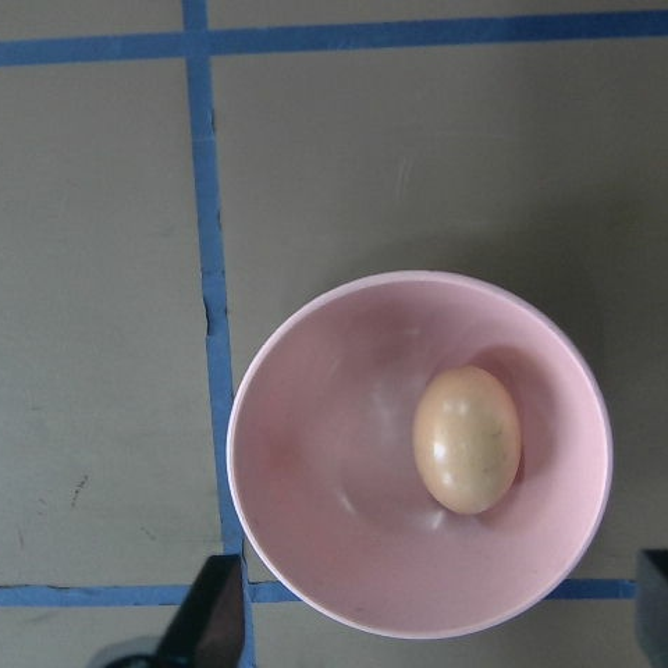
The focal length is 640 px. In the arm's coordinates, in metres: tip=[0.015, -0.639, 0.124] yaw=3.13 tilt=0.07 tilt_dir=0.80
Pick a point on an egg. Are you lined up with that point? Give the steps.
Egg: pixel (466, 425)
Spot straight below the gripper: (428, 448)
Gap right in the picture ≈ 0.014 m
Gap up in the picture ≈ 0.010 m
Picture right, in the arm's axes = (cos(yaw), sin(yaw)) = (cos(3.13), sin(3.13)) = (-1.000, 0.012)
Picture up, in the arm's axes = (-sin(yaw), cos(yaw)) = (-0.012, -1.000)
Move = gap right × picture right + gap up × picture up = 0.014 × (-1.000, 0.012) + 0.010 × (-0.012, -1.000) = (-0.014, -0.010) m
Target = tip + move = (0.015, -0.639) + (-0.014, -0.010) = (0.001, -0.649) m
Length of the move = √((-0.014)² + (-0.010)²) = 0.017 m
Lined up (within 0.02 m)? 0.017 < 0.02, so yes
